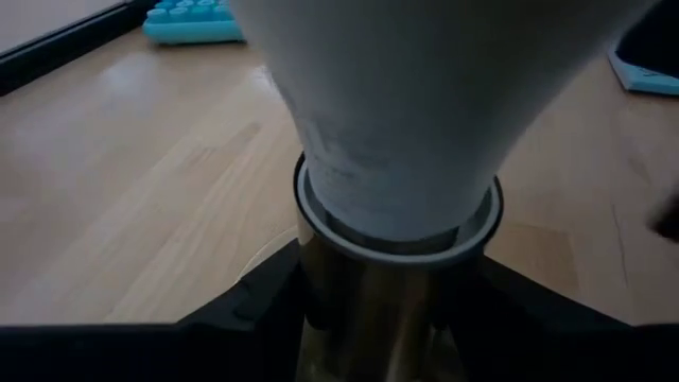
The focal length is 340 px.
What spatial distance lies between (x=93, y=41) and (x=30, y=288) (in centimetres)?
26.3

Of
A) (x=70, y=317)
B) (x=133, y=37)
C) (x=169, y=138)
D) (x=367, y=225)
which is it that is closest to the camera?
(x=367, y=225)

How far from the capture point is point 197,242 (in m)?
0.154

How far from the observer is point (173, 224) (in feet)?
0.530

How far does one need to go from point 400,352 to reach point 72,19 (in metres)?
0.449

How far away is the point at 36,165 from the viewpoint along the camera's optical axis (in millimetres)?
196

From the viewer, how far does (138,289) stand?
0.138 meters

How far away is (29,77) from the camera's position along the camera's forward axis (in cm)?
26.8

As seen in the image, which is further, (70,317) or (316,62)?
(70,317)

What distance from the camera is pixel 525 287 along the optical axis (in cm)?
7.3

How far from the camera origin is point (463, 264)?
0.220ft

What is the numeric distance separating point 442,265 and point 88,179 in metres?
0.200

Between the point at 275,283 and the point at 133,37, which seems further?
the point at 133,37

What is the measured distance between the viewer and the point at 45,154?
7.99 inches

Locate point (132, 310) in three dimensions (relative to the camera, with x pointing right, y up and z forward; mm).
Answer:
(-81, -45, 131)

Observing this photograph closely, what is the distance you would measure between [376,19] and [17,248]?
0.643 ft

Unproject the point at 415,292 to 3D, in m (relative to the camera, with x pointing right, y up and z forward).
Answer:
(0.015, -0.020, 0.069)
